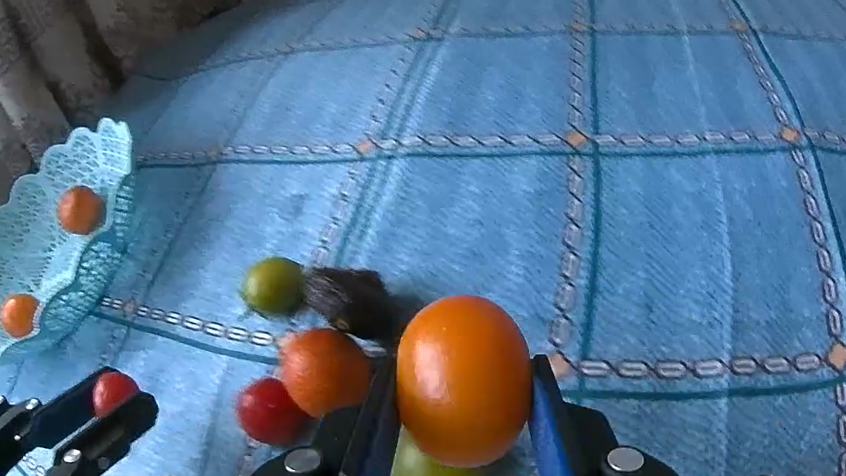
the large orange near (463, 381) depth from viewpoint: 102 millimetres.
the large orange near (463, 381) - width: 31 millimetres.
